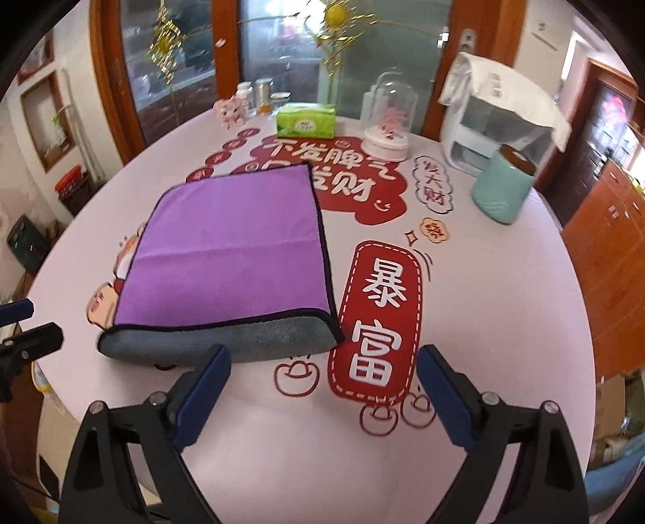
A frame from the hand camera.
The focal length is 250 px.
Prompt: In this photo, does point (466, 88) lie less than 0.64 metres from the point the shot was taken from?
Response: yes

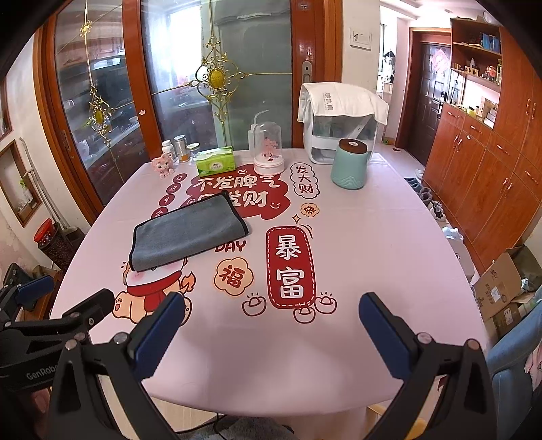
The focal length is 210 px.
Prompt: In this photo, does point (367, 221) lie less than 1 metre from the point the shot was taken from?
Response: yes

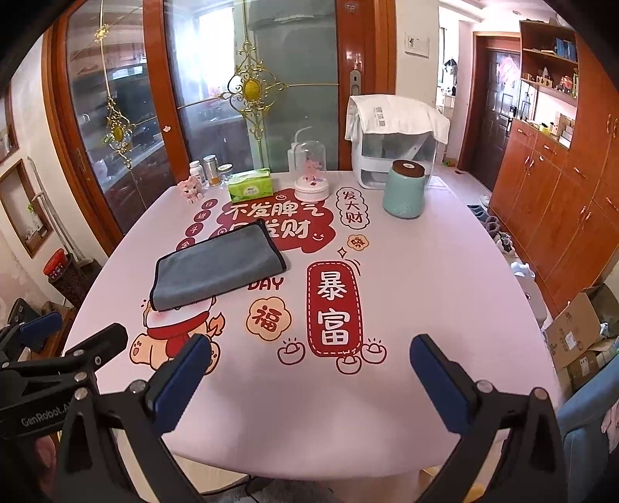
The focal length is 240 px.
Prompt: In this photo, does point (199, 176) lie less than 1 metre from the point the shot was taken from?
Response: yes

